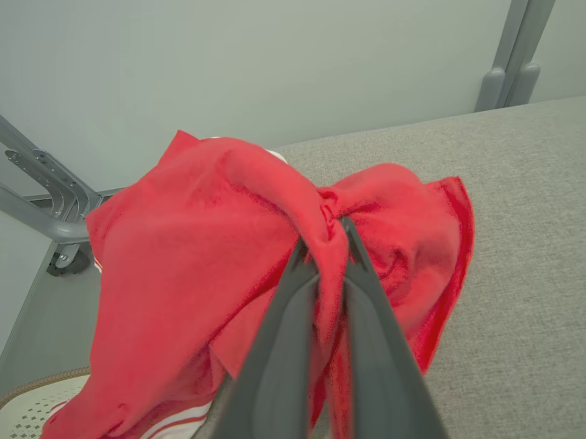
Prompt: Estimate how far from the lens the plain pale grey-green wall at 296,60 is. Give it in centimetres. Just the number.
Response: 50.8

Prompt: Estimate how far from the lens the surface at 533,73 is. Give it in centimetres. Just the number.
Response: 50.2

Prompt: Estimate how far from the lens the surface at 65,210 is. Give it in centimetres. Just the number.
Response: 80.4

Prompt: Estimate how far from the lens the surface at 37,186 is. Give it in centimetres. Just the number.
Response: 76.7

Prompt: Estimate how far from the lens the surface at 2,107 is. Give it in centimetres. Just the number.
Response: 60.9

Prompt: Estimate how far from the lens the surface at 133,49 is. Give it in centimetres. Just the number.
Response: 50.6

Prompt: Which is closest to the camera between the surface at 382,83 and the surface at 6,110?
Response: surface at 382,83

